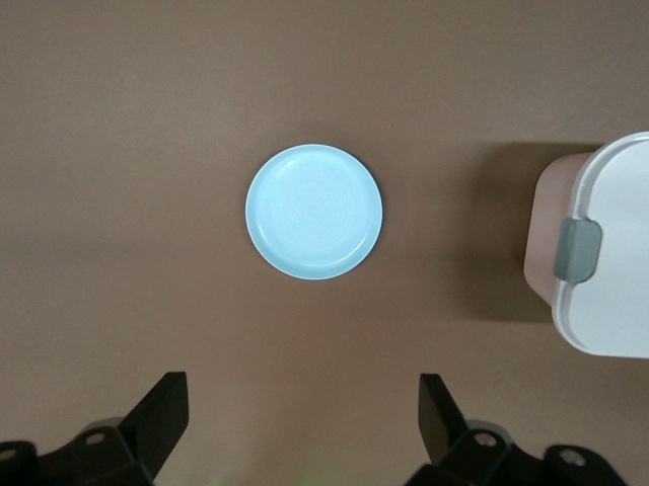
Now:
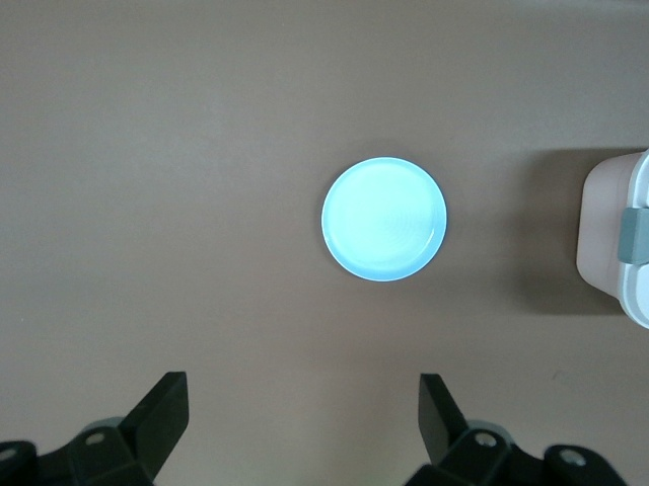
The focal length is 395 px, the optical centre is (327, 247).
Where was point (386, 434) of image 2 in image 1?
[318, 433]
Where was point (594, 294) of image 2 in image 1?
[542, 300]
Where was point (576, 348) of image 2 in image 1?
[519, 356]
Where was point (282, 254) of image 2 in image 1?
[206, 245]
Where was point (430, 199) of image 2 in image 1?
[365, 192]
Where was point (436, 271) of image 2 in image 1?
[372, 270]
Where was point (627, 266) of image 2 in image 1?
[562, 283]
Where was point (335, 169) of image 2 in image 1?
[262, 154]
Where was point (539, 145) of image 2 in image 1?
[491, 135]
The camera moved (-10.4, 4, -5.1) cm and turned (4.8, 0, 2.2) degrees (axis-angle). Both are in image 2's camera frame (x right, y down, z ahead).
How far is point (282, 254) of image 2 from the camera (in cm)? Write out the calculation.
In image 1: (206, 245)
Lens distortion: small
Corrected for the turn = (206, 245) rotated by (-4.8, 0, -2.2) degrees = (206, 283)
Shift in x = 206 - 282 = -76 px
Pixels from centre = 206 - 327 = -121 px
Depth = (focal length × move right - pixels from centre × move ahead) / shift = (395 × (-10.4) - (-121) × (-5.1)) / (-76) = (-4108 - 617.1) / (-76) = -4725.1 / (-76) = 62.2 cm
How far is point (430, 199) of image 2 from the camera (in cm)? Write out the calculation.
In image 1: (365, 192)
Lens distortion: small
Corrected for the turn = (365, 192) rotated by (-4.8, 0, -2.2) degrees = (363, 224)
Shift in x = 363 - 430 = -67 px
Pixels from centre = 363 - 327 = 36 px
Depth = (focal length × move right - pixels from centre × move ahead) / shift = (395 × (-10.4) - 36 × (-5.1)) / (-67) = (-4108 - (-183.6)) / (-67) = -3924.4 / (-67) = 58.6 cm
